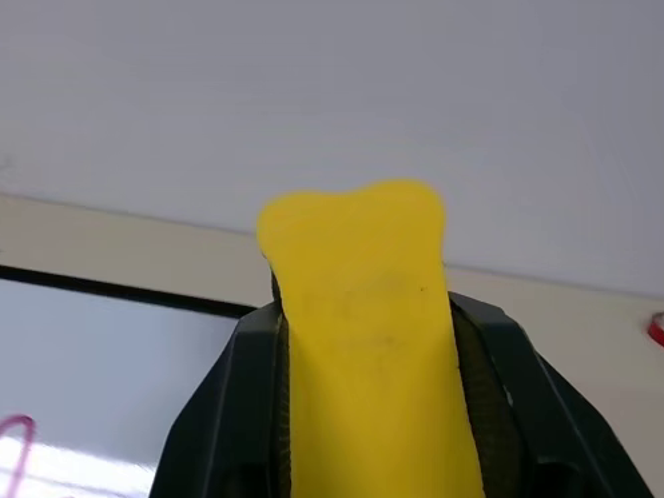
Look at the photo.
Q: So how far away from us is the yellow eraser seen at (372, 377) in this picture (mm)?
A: 85 millimetres or so.
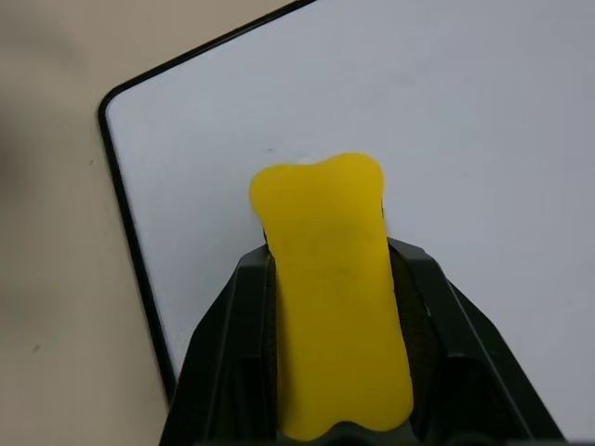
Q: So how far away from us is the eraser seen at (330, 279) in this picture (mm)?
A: 84 millimetres or so.
